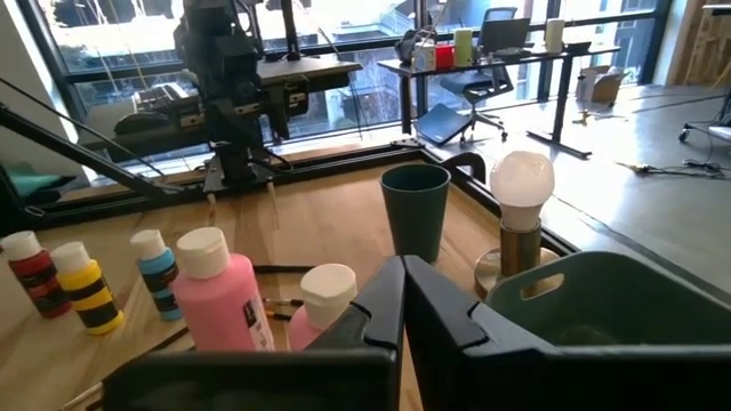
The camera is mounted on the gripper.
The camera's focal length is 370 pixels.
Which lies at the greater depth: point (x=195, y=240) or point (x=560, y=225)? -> Point (x=560, y=225).
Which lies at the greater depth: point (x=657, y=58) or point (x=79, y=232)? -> Point (x=657, y=58).
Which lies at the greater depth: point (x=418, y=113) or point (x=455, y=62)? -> Point (x=418, y=113).
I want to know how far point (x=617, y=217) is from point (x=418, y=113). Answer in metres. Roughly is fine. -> Roughly 2.2 m.
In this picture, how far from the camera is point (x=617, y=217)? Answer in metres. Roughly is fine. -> Roughly 2.0 m.
